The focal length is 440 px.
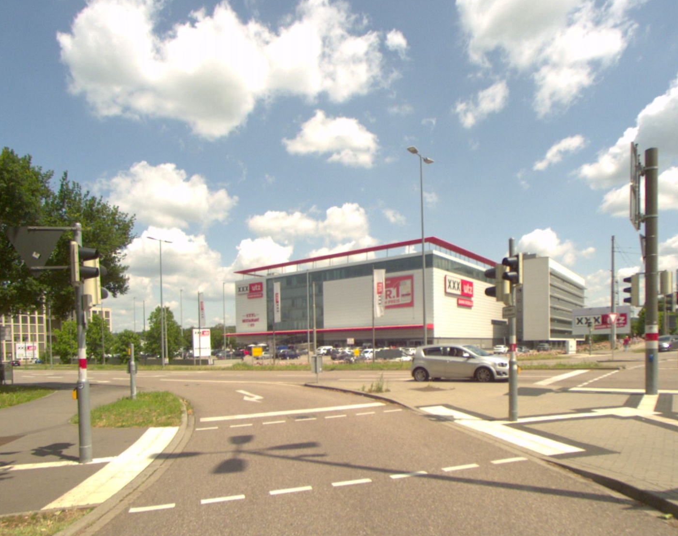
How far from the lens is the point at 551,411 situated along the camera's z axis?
9952mm

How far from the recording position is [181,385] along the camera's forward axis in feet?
74.3

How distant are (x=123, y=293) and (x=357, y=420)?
1831cm

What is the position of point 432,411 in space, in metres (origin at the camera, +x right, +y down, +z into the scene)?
(2.36, 3.61, 10.64)

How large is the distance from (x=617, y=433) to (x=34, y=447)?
1081 cm

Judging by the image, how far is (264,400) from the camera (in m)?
14.6

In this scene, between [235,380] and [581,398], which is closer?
[581,398]

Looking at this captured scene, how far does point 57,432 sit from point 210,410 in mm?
4057

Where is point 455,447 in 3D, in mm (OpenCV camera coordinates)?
(1919, 2935, 6804)

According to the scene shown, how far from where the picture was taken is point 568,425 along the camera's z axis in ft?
26.9

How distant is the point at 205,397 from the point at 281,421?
7.31m

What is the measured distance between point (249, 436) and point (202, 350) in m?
62.1

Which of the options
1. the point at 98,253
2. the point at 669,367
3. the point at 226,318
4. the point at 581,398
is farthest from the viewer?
the point at 226,318

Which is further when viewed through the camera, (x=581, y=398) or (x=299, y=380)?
(x=299, y=380)

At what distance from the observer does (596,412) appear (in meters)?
9.42

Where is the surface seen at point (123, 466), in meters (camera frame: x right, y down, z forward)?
(-3.37, 3.05, 6.47)

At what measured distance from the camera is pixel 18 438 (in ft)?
29.9

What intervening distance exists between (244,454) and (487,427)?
4808 millimetres

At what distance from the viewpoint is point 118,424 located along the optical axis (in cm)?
1013

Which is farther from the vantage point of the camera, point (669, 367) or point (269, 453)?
point (669, 367)

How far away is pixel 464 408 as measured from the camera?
35.4 feet

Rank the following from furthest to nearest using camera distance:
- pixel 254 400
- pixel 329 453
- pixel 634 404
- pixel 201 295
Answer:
pixel 201 295, pixel 254 400, pixel 634 404, pixel 329 453

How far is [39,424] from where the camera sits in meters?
11.2
